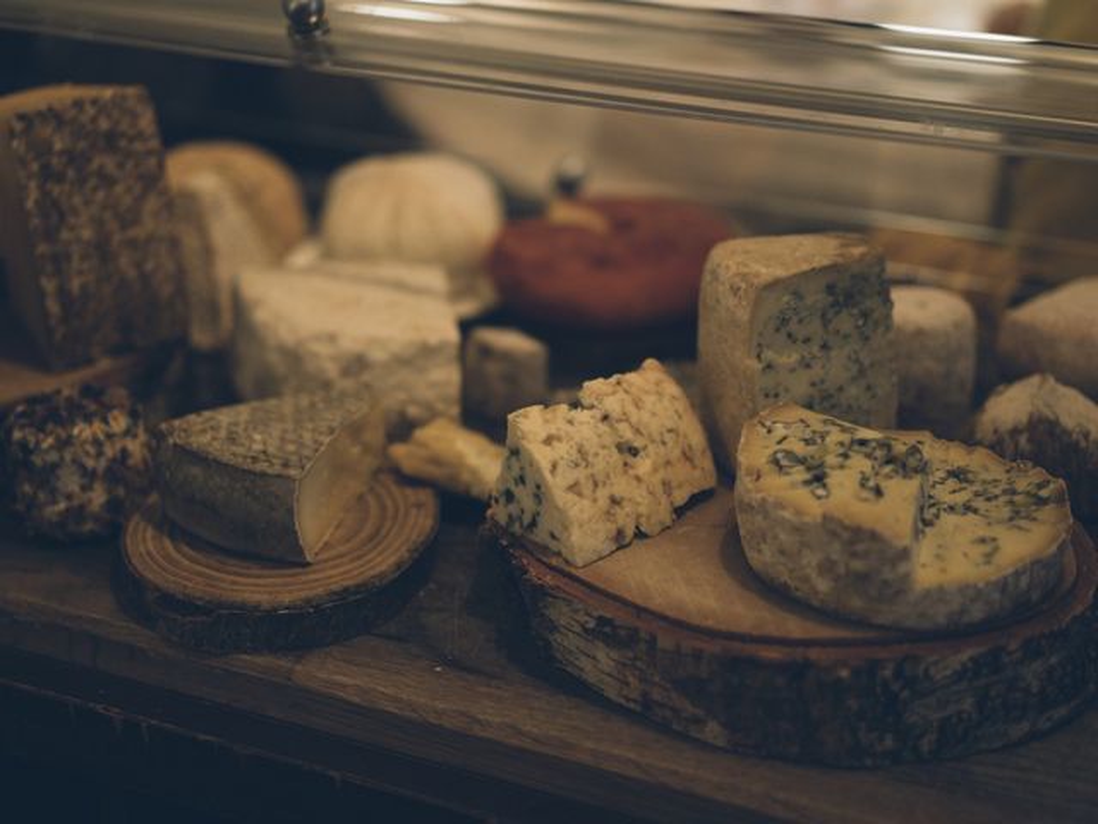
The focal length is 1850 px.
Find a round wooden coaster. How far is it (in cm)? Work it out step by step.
Pixel: (270, 587)
Edges: (119, 598), (421, 553)
Size in pixels = √((421 - 119)² + (598 - 553)²) = 305 px
Actual size ≈ 18.0 cm
Depth = focal length × actual size / size in pixels = 1850 × 18.0 / 305 = 109.2 cm
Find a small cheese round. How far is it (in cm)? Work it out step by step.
Pixel: (417, 217)
Edges: (328, 191), (493, 239)
Size in pixels = √((493 - 328)² + (239 - 191)²) = 172 px
Actual size ≈ 13.5 cm
Depth = focal length × actual size / size in pixels = 1850 × 13.5 / 172 = 145.2 cm
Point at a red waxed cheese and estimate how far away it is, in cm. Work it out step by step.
Pixel: (608, 263)
Edges: (494, 278), (728, 236)
Size in pixels = √((728 - 494)² + (278 - 236)²) = 238 px
Actual size ≈ 17.5 cm
Depth = focal length × actual size / size in pixels = 1850 × 17.5 / 238 = 136.0 cm
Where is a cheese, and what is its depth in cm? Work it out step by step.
Pixel: (894, 522)
Edges: (736, 484), (1062, 560)
Size in pixels = √((1062 - 736)² + (560 - 484)²) = 335 px
Actual size ≈ 18.0 cm
Depth = focal length × actual size / size in pixels = 1850 × 18.0 / 335 = 99.4 cm
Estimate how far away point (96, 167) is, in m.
1.204
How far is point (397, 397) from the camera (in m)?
1.237
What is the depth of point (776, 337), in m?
1.092
